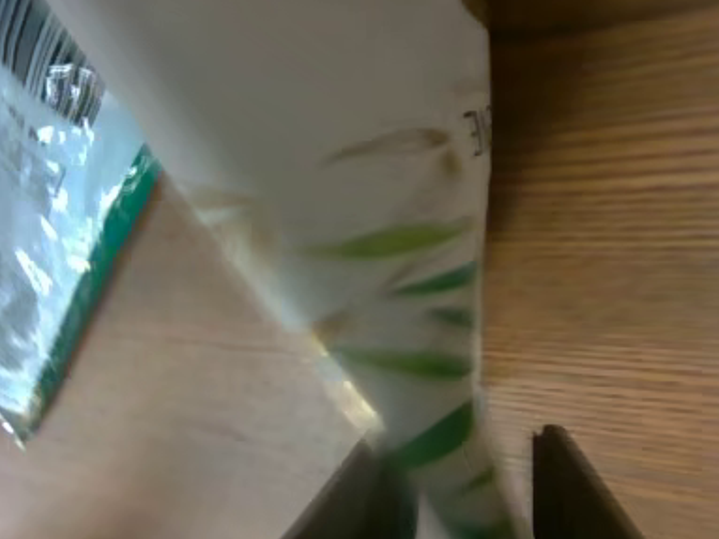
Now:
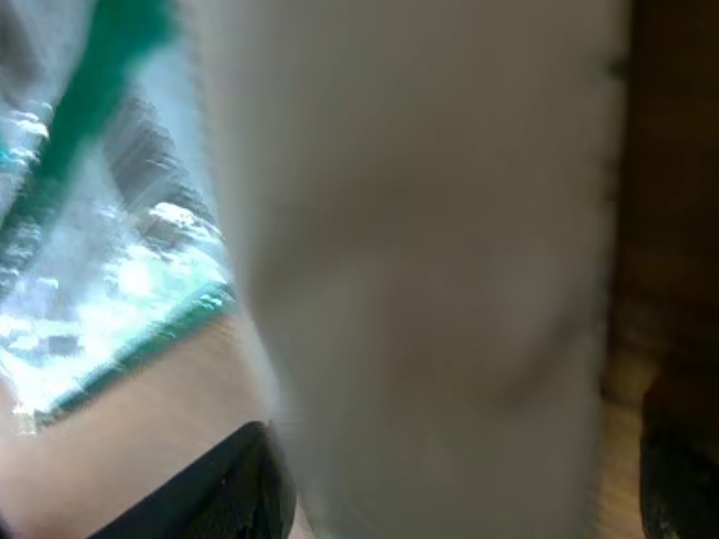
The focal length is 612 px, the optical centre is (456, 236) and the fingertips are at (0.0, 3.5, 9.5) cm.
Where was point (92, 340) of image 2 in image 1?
[40, 287]
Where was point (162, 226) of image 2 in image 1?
[70, 82]
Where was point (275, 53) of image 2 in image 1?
out of view
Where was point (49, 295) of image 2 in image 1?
out of view
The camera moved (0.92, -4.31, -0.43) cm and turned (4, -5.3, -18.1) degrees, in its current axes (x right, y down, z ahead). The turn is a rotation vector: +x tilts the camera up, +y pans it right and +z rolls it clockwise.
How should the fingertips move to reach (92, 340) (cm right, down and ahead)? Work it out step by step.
Same point in image 1: (40, 287)
Lens distortion: small
Corrected for the turn = (40, 287) rotated by (-4, 5.3, 18.1) degrees = (115, 209)
Parallax in y = 209 - 340 = -131 px
Pixels from centre = 209 - 236 = -27 px
Depth = (focal length * move down - pixels from centre * move ahead) / parallax = (612 * (-4.31) - (-27) * (-0.43)) / (-131) = (-2637.72 - 11.61) / (-131) = -2649.33 / (-131) = 20.2 cm
Right of the camera = (x - centre x) * depth / focal length = (92 - 456) * 20.2 / 612 = -12.0 cm
Down from the camera = (y - centre y) * depth / focal length = (340 - 236) * 20.2 / 612 = 3.4 cm
Offset = (right, down, depth) - fingertips = (-12.0, 3.4, 20.2) - (0.0, 3.5, 9.5) = (-12.0, -0.1, 10.7) cm
Would closing now pinch that exact spot? no
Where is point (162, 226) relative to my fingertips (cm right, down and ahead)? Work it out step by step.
Same point in image 1: (70, 82)
Lens distortion: small
Corrected for the turn = (70, 82) rotated by (-4, 5.3, 18.1) degrees = (206, 37)
Parallax in y = 37 - 226 = -189 px
Pixels from centre = 37 - 236 = -199 px
Depth = (focal length * move down - pixels from centre * move ahead) / parallax = (612 * (-4.31) - (-199) * (-0.43)) / (-189) = (-2637.72 - 85.57) / (-189) = -2723.29 / (-189) = 14.4 cm
Right of the camera = (x - centre x) * depth / focal length = (162 - 456) * 14.4 / 612 = -6.9 cm
Down from the camera = (y - centre y) * depth / focal length = (226 - 236) * 14.4 / 612 = -0.2 cm
Offset = (right, down, depth) - fingertips = (-6.9, -0.2, 14.4) - (0.0, 3.5, 9.5) = (-6.9, -3.7, 4.9) cm
Would closing now pinch that exact spot? no
